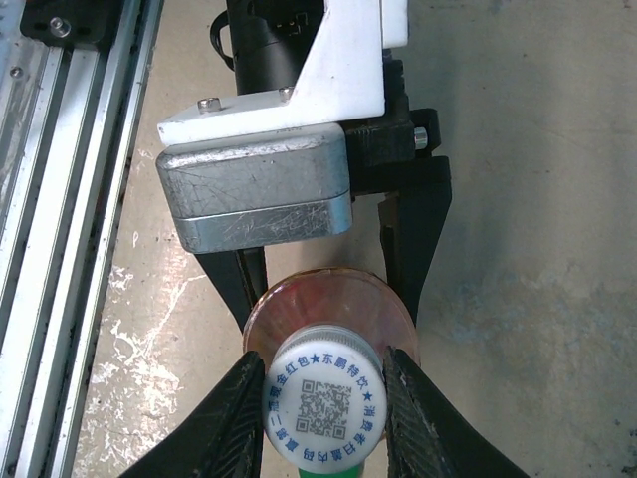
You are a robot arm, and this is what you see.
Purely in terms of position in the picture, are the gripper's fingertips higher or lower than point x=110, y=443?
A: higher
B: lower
A
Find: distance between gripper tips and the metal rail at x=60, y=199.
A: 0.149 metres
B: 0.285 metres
B
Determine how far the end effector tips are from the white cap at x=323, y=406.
0.010 metres.
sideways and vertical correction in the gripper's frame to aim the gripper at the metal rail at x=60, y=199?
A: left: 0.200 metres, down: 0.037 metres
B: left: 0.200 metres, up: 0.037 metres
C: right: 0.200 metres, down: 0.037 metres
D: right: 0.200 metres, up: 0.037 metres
A
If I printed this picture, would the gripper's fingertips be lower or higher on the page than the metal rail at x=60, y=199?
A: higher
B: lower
B
